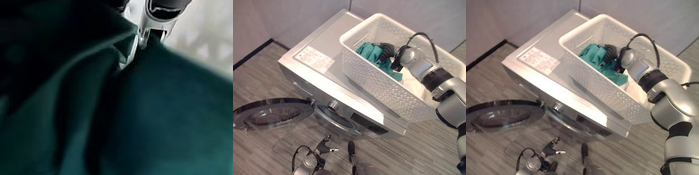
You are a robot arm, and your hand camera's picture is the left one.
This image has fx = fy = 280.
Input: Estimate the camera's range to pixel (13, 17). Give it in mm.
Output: Roughly 57 mm.
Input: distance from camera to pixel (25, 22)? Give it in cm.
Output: It's roughly 6.1 cm from the lens.
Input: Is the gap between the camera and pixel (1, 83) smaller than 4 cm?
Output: No.
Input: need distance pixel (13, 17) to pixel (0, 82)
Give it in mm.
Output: I get 13 mm.
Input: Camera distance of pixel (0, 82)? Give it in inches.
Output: Somewhere near 2.2 in.
